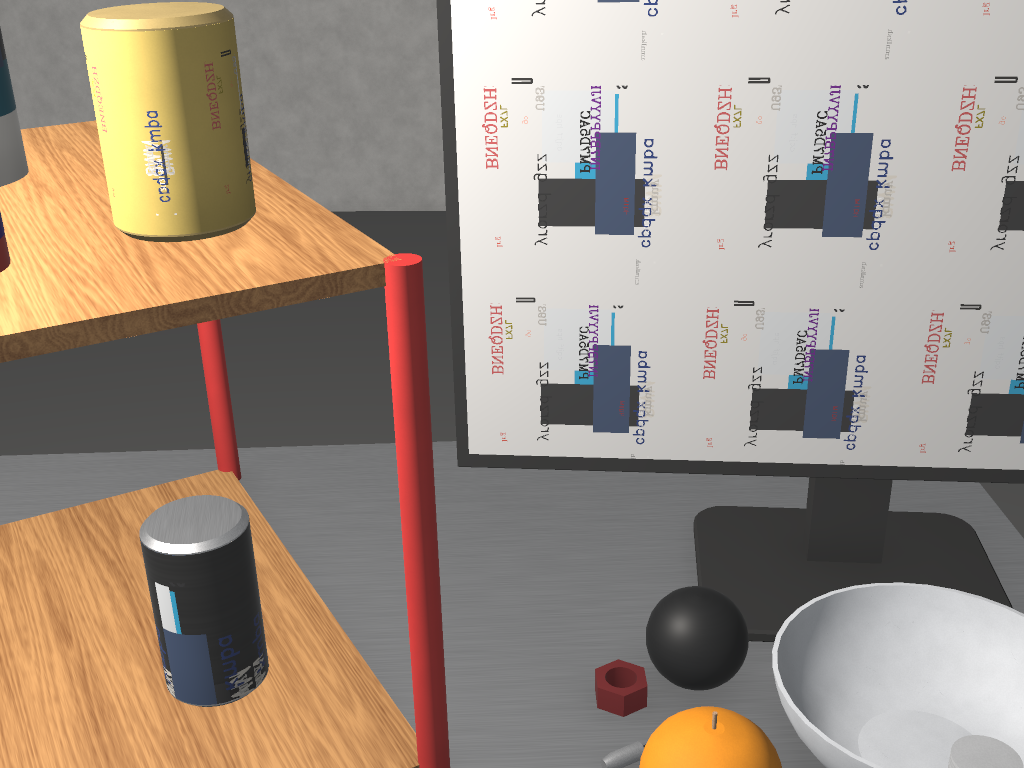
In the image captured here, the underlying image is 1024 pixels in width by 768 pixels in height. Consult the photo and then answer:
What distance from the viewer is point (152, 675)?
773 mm

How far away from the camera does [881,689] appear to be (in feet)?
2.46

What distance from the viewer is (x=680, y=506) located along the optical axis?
3.207 feet

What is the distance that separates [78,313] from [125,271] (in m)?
0.06

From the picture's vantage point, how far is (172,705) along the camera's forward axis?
0.74 metres

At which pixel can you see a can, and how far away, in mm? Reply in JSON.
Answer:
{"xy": [205, 599], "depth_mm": 705}

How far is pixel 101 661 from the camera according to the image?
2.582 feet

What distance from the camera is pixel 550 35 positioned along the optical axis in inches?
28.69

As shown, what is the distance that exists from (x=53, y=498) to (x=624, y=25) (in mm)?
637

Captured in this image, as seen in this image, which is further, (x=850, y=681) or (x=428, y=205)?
(x=428, y=205)

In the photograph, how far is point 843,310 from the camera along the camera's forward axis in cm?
78.6

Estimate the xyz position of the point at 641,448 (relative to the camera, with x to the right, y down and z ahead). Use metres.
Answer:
(0.094, 0.047, 0.845)

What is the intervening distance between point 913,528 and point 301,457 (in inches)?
21.02

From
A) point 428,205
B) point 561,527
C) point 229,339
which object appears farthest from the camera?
point 428,205

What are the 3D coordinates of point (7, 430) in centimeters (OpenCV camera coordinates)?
(-109.7, 10.1, 253.4)

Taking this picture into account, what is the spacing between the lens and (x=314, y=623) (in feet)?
2.69

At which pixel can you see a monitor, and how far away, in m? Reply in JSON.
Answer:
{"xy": [746, 265], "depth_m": 0.779}

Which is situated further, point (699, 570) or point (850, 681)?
point (699, 570)

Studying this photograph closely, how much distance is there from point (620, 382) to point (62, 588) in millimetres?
441
